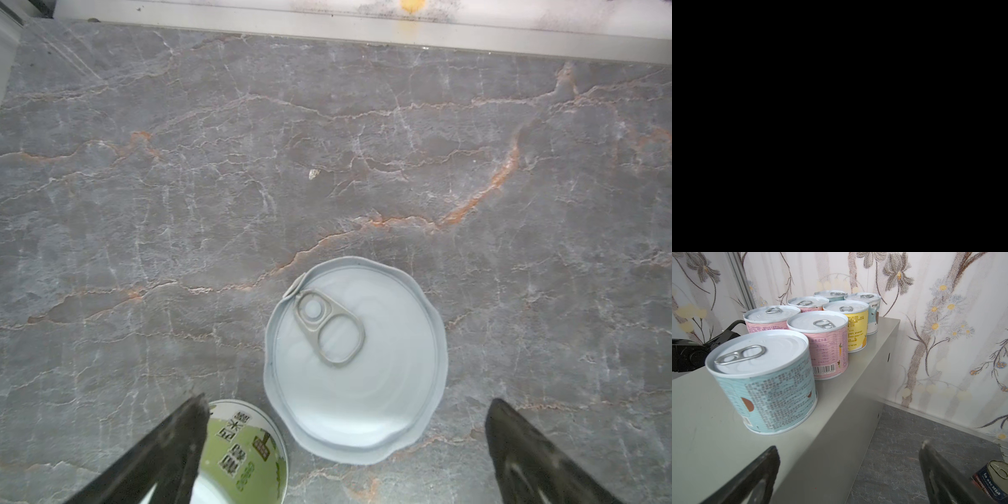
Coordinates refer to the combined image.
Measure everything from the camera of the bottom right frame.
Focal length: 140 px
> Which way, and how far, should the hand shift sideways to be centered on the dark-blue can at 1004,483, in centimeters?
right: 33.8 centimetres
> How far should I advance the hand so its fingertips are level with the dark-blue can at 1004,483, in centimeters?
10.8 centimetres
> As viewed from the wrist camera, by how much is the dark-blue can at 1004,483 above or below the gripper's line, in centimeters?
down: 25.1 centimetres
